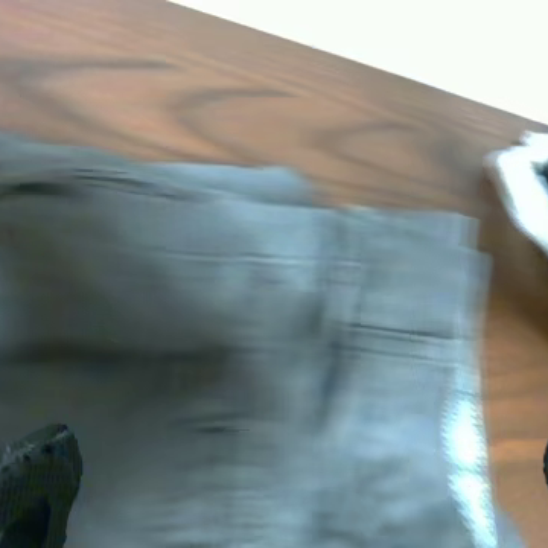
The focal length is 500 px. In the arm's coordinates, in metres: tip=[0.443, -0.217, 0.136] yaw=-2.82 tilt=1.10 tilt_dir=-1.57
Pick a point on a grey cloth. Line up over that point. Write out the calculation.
Grey cloth: pixel (148, 303)
Where the gripper would land: (126, 514)
Gap right in the picture ≈ -0.010 m (measured in the arm's xy plane; from this camera angle, the point appears right of the landing spot)
Gap up in the picture ≈ 0.092 m
Picture right, in the arm's axes = (cos(yaw), sin(yaw)) = (cos(-2.82), sin(-2.82)) = (-0.949, -0.316)
Picture up, in the arm's axes = (-sin(yaw), cos(yaw)) = (0.316, -0.949)
Move = gap right × picture right + gap up × picture up = -0.010 × (-0.949, -0.316) + 0.092 × (0.316, -0.949) = (0.039, -0.084) m
Goal = tip + move = (0.443, -0.217) + (0.039, -0.084) = (0.482, -0.301) m
Distance to move = √(0.039² + (-0.084)²) = 0.093 m
Lined up before moving (within 0.02 m)? 0.093 ≥ 0.02, so no
